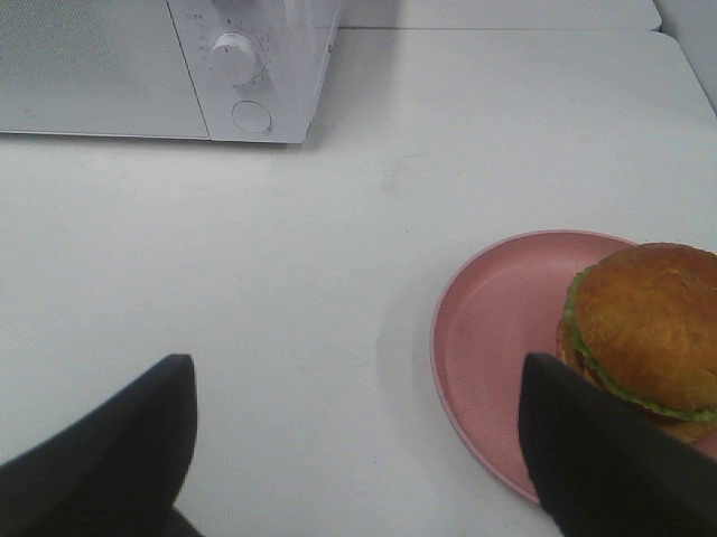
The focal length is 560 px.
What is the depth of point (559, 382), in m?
0.10
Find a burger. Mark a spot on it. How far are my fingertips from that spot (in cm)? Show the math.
Where the fingertips would meet: pixel (360, 392), depth ≈ 12.0 cm
Burger: pixel (648, 328), depth ≈ 29.6 cm
Forward = object depth - fingertip depth = 29.6 - 12.0 = 17.6 cm
Right of the fingertips ≈ 15.1 cm
Down from the fingertips ≈ 1.1 cm
Total distance = √(forward² + right² + down²) = √(17.6² + 15.1² + 1.1²) = 23.2 cm
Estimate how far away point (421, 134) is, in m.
0.56
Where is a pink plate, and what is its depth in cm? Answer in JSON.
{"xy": [501, 335], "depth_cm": 40.1}
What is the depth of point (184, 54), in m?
0.47
